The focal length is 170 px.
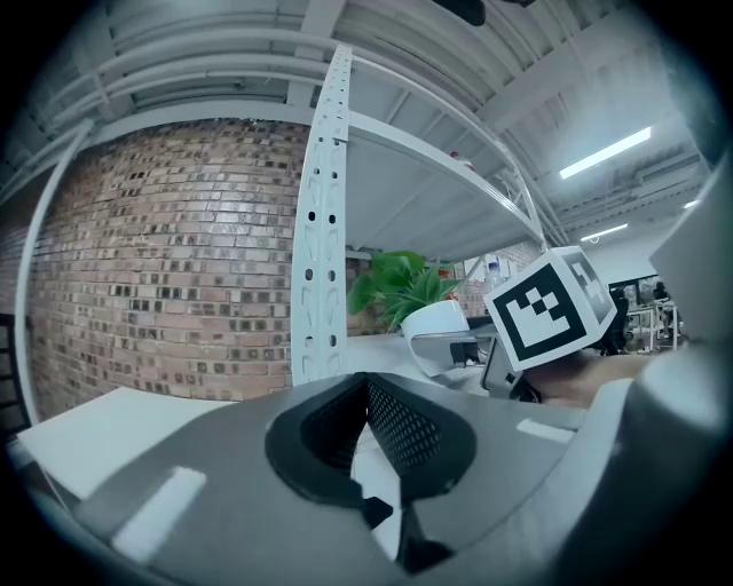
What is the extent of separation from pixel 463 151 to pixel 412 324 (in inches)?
38.02

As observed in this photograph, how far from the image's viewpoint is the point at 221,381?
0.54m

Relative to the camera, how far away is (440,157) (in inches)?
10.99

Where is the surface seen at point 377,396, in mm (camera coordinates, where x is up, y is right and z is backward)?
(-62, 6, -91)

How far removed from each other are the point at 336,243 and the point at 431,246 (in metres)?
0.74

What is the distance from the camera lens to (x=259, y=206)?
705mm

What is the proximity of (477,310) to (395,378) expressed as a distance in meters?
1.42

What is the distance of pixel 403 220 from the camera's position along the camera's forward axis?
0.56 m

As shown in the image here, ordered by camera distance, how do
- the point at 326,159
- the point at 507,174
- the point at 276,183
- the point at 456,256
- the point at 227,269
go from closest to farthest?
the point at 326,159 → the point at 227,269 → the point at 276,183 → the point at 456,256 → the point at 507,174

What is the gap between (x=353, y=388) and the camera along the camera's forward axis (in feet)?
0.30

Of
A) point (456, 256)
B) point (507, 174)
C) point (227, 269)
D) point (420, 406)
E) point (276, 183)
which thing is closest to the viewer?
point (420, 406)

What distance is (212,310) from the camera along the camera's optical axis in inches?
22.55

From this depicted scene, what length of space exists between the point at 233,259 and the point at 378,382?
2.681 ft

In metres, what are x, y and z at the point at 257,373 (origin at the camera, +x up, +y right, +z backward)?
(-0.348, -0.454, -0.610)

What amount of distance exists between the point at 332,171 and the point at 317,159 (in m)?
0.02

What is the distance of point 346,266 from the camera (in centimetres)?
84.3

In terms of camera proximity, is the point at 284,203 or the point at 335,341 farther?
the point at 284,203

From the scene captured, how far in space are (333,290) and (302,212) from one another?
8.3cm

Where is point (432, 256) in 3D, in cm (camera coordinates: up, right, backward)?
(19.7, 38.6, -96.4)

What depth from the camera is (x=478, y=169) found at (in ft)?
2.51

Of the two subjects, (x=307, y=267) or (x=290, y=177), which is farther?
(x=290, y=177)

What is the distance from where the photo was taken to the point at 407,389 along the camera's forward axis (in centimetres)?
8.1

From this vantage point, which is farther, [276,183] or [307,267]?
[276,183]
